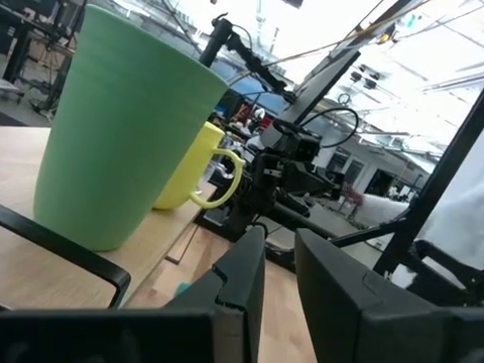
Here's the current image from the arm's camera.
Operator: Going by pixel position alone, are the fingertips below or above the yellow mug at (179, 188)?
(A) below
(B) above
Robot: (A)
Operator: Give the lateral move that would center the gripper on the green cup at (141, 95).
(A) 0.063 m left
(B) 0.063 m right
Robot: (A)
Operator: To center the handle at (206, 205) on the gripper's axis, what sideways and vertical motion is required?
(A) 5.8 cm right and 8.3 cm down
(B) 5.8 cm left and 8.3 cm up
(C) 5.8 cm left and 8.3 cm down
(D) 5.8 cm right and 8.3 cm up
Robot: (C)
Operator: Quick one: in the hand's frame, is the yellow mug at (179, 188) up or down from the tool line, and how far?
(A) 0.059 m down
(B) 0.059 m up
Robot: (A)
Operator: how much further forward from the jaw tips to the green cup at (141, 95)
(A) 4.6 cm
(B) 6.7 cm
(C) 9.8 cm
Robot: (B)
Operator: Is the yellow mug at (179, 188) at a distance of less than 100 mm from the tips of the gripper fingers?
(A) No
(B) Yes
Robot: (A)
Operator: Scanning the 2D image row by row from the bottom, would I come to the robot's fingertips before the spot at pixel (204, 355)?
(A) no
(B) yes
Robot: (A)
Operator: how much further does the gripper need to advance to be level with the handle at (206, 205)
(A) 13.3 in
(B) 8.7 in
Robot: (B)
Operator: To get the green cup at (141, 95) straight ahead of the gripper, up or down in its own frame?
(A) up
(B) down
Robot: (A)
